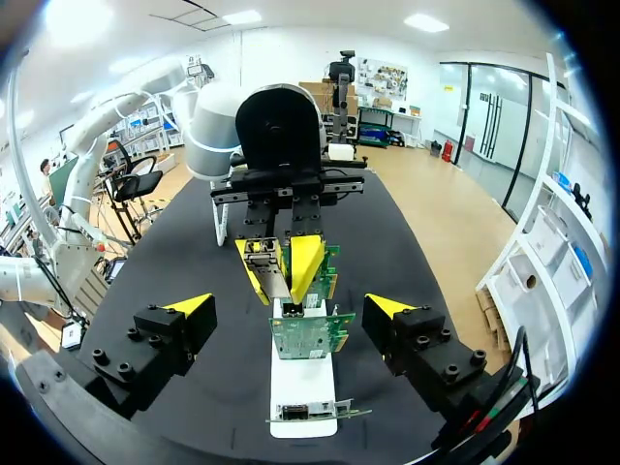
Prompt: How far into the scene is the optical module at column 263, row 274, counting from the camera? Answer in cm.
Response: approx. 11.0 cm

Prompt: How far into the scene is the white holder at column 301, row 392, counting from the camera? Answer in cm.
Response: approx. 19.0 cm

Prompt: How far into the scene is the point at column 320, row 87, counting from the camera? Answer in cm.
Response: approx. 265.3 cm

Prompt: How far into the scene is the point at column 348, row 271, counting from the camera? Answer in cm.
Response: approx. 35.7 cm

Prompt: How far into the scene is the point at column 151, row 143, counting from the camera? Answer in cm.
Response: approx. 367.5 cm

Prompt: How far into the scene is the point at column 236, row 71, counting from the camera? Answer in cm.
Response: approx. 281.4 cm

